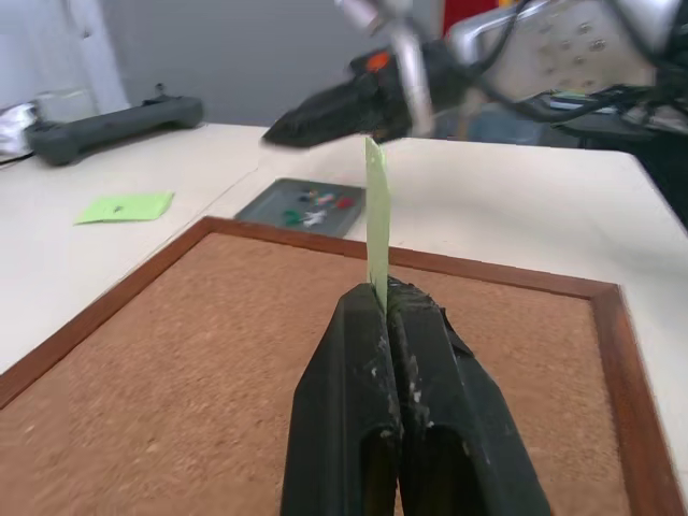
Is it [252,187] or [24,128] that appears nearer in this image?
[252,187]

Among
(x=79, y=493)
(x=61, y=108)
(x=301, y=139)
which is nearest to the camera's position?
(x=79, y=493)

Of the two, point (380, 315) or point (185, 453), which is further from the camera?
point (185, 453)

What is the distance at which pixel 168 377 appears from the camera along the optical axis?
0.203m

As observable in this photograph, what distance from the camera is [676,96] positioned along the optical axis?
235mm

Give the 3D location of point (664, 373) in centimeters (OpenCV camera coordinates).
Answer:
(15.9, 5.6, 20.6)

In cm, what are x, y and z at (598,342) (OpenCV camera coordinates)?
(13.0, 4.1, 21.3)

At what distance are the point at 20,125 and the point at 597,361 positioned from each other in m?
0.654

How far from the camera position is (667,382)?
202 mm

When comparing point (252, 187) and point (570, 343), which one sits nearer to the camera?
point (570, 343)

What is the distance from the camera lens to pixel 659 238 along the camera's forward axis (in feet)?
1.037

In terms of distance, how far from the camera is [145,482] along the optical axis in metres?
0.160

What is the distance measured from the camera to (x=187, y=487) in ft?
0.517

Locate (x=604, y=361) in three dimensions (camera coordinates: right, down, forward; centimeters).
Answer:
(12.5, 4.8, 20.0)

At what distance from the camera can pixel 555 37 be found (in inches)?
9.68

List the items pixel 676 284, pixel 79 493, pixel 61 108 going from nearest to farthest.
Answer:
pixel 79 493 < pixel 676 284 < pixel 61 108

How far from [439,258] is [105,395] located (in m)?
0.204

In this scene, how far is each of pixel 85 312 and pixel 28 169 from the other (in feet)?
1.227

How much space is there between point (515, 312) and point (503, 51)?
6.41 inches

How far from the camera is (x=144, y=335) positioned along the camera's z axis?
0.748 feet

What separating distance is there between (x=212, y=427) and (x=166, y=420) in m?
0.021

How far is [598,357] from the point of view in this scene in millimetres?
205

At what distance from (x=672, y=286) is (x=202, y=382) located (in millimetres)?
288
